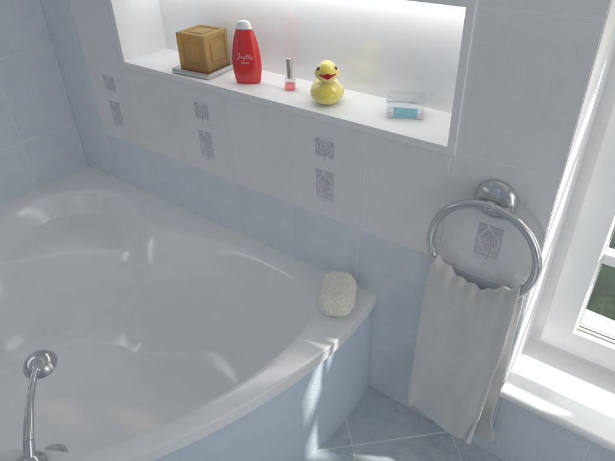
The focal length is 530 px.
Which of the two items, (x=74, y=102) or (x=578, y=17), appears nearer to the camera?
(x=578, y=17)

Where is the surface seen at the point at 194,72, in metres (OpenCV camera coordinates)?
(-0.37, -0.52, 1.74)

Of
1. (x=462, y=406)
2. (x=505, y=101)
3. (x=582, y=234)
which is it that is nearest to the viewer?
(x=505, y=101)

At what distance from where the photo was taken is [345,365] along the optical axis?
1666 millimetres

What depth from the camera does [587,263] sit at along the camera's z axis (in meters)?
1.41

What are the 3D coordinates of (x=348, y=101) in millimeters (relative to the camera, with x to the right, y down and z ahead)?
(119, -375, 1542)

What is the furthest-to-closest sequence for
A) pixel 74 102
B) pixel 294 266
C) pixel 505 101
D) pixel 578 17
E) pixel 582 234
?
pixel 74 102, pixel 294 266, pixel 582 234, pixel 505 101, pixel 578 17

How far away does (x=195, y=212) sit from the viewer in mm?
2105

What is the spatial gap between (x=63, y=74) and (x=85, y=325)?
3.41ft

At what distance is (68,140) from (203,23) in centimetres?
91

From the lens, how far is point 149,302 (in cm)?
204

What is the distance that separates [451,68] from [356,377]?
3.36 feet

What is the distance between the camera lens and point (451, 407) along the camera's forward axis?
1609 mm

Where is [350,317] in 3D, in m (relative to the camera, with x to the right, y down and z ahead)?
(0.13, 0.26, 1.60)

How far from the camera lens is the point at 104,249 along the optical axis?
2.08 metres

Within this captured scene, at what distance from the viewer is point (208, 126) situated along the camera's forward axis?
1801 millimetres

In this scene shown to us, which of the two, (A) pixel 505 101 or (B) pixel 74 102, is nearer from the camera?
(A) pixel 505 101

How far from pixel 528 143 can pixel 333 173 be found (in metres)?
0.56

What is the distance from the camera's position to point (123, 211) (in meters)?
2.22

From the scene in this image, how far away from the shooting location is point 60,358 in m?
2.07

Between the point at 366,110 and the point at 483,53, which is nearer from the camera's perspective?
the point at 483,53

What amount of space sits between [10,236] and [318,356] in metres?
1.40

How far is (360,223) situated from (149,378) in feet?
3.33
